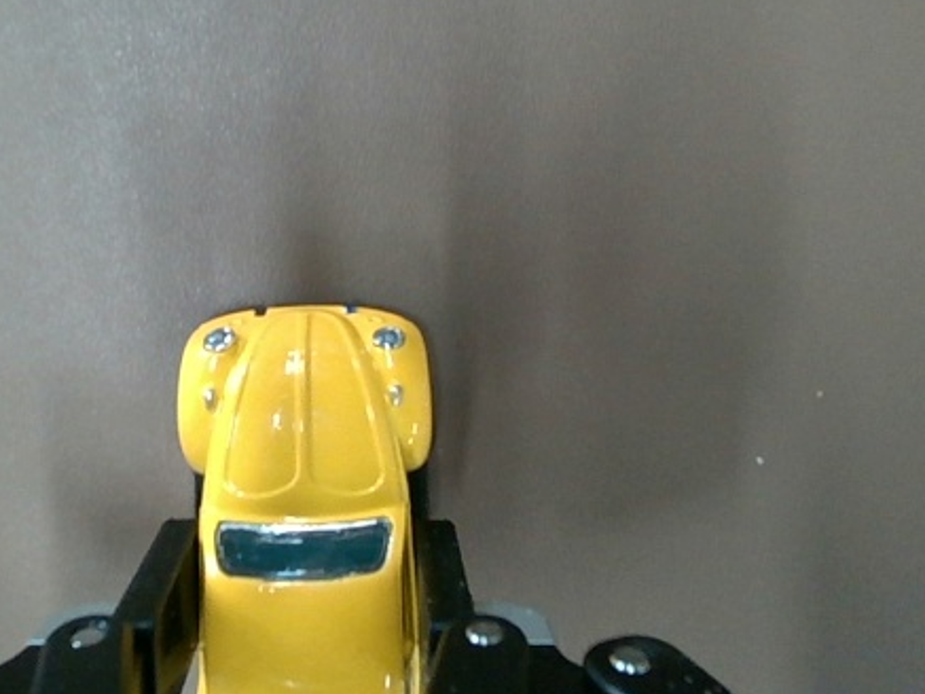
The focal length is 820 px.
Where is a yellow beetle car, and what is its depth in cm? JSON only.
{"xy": [301, 398], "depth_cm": 14.4}
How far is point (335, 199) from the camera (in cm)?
16.3
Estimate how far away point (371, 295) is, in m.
0.165
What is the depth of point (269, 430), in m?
0.142
